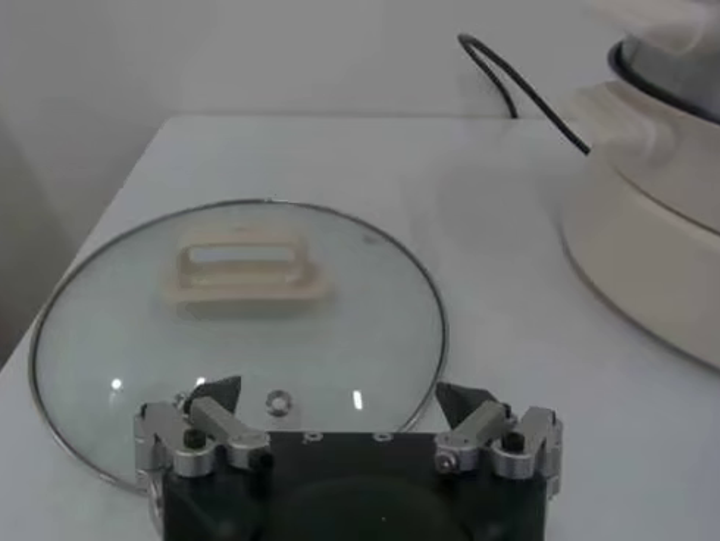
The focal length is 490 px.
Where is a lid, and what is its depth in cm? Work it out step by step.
Location: (260, 290)
Opposite edges: (32, 374), (436, 289)
Span in pixels = √((436 - 32)² + (374 - 289)²) = 413 px
Real span ≈ 28.0 cm
Depth = focal length · real span / span in pixels = 490 · 28.0 / 413 = 33.2 cm
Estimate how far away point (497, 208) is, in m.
0.47
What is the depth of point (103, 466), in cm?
25.3
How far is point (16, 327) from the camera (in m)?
0.86
